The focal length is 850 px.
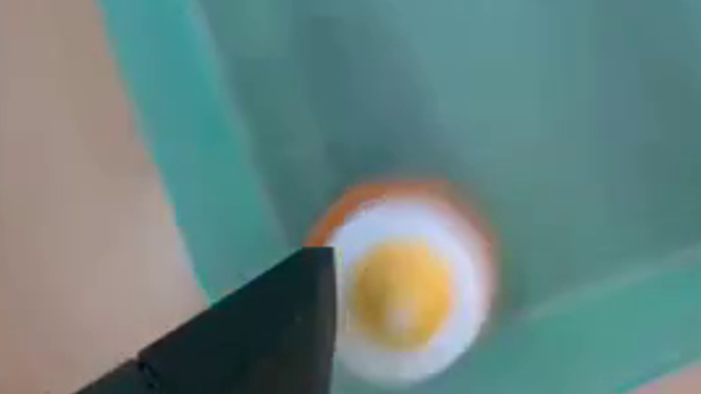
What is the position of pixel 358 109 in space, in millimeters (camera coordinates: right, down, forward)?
(3, -23, 227)

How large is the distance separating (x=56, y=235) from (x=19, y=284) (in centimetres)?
1.5

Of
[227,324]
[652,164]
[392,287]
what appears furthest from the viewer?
[652,164]

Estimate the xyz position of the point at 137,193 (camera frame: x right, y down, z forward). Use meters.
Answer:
(-0.054, -0.001, 0.230)

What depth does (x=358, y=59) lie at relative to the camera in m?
0.23

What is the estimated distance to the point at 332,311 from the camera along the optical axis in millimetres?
98

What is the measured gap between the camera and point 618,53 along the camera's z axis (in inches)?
8.78

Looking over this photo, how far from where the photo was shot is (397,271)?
4.91 inches

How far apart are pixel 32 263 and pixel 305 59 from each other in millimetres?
87

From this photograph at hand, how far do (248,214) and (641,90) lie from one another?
0.11 m

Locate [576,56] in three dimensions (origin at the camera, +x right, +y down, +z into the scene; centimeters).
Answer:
(6.1, -3.8, 22.4)

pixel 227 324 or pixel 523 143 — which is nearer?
pixel 227 324

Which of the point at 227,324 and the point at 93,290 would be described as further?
the point at 93,290

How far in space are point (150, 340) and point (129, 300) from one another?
11mm

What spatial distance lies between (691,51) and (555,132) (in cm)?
4.4

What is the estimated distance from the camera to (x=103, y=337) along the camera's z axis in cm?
23.0

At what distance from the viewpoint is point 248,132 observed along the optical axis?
228 mm

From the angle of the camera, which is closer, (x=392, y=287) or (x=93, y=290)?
(x=392, y=287)

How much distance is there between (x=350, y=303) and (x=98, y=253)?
12.2cm

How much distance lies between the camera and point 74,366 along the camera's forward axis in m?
0.23

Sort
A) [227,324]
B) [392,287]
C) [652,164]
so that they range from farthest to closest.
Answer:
[652,164]
[392,287]
[227,324]

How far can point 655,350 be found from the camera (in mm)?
222

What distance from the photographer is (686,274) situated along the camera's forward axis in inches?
8.72
